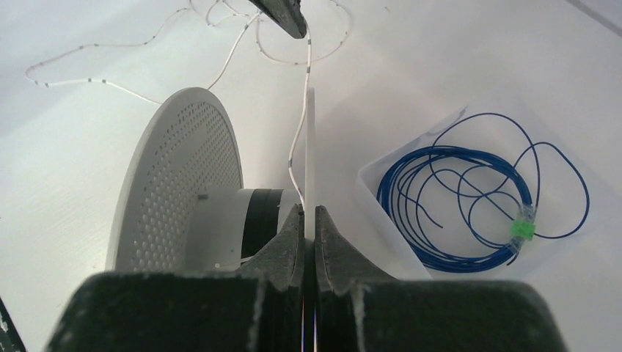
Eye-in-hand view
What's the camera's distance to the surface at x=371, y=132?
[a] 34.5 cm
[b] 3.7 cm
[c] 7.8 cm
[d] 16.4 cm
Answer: a
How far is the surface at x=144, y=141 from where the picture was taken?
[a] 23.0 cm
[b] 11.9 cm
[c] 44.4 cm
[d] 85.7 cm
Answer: b
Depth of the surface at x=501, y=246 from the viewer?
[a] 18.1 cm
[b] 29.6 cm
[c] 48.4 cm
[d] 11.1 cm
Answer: b
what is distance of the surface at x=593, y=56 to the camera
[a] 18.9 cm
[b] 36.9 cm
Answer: b
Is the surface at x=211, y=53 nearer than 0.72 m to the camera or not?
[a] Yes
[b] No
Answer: a
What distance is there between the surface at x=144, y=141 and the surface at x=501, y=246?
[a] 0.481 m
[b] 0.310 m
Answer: b
